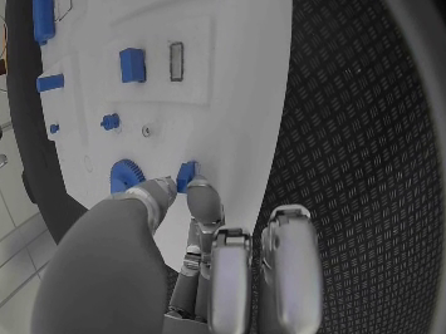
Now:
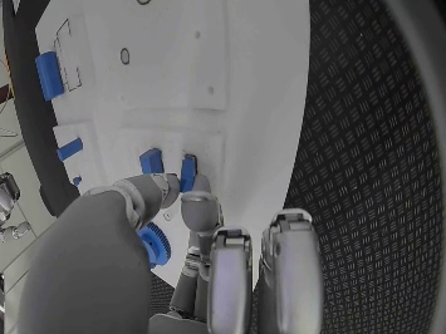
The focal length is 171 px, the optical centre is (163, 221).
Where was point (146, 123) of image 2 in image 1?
[131, 32]
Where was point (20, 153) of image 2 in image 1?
[6, 135]
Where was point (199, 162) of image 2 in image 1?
[184, 50]
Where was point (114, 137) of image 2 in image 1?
[98, 62]
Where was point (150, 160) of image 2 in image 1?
[130, 52]
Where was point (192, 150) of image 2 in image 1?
[178, 38]
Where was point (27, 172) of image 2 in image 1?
[11, 156]
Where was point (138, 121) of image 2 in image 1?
[124, 32]
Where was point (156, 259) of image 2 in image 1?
hidden
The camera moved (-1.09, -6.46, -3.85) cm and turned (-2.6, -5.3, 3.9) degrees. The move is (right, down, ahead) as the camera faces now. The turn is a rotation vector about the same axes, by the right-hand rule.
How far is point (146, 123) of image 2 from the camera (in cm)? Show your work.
Match in image 1: (131, 32)
Lens distortion: too large to triangulate
Depth ≈ 15.2 cm
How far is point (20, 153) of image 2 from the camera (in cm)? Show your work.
Match in image 1: (6, 135)
Lens distortion: too large to triangulate
Depth ≈ 117.4 cm
